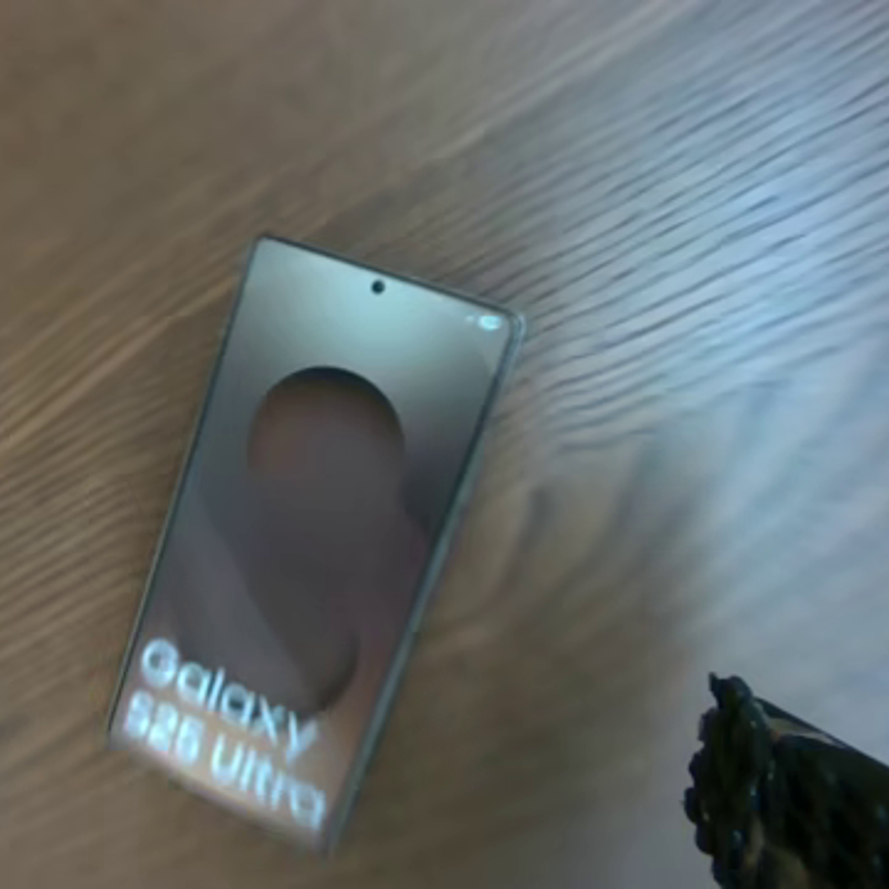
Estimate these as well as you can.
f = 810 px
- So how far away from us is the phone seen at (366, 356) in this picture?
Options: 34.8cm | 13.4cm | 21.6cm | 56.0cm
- 21.6cm
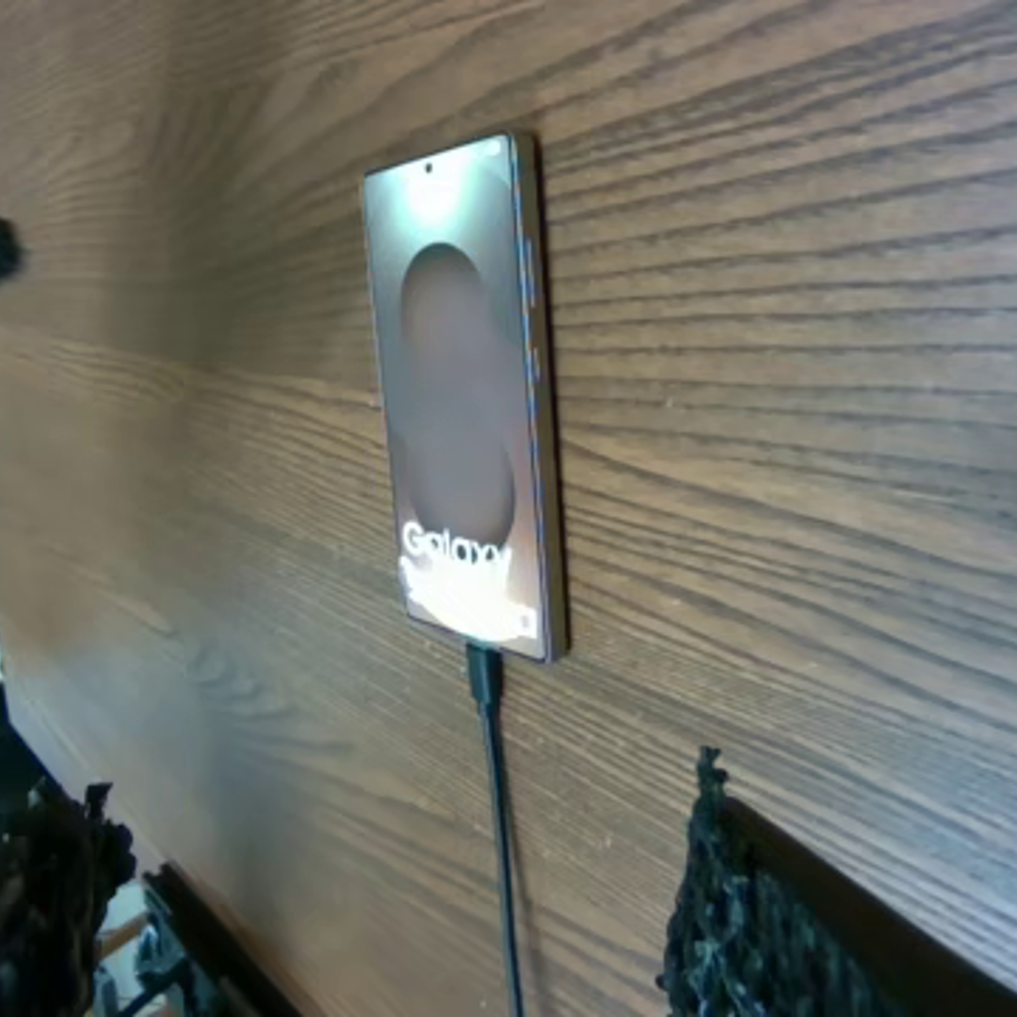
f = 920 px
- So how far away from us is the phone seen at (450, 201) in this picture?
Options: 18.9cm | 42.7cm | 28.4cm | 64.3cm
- 28.4cm
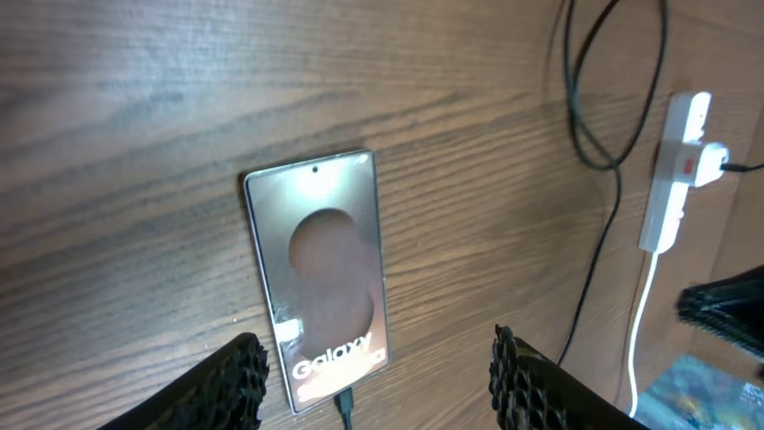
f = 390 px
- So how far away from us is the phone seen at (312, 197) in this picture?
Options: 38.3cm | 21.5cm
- 21.5cm
